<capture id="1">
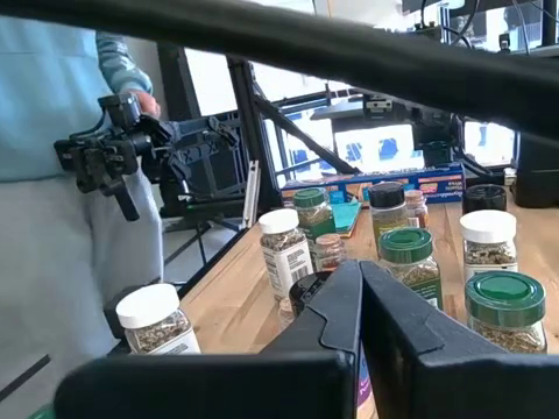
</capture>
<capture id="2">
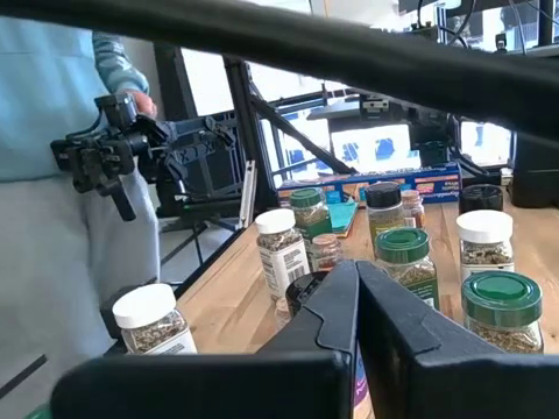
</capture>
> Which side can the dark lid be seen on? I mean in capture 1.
Right
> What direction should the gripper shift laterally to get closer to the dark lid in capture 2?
Right
